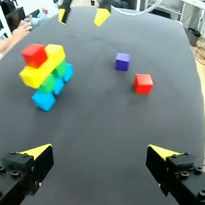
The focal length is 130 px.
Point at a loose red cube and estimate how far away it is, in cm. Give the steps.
Position in the image: (142, 83)
Edge pixels: (143, 74), (143, 94)
Size in pixels = 94 - 74 = 20 px
True size: about 4.1 cm
Depth = focal length * true size / size in pixels = 130 * 4.1 / 20 = 26.6 cm
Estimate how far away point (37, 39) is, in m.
0.431
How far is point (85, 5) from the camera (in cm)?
128.1
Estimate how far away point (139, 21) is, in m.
0.492
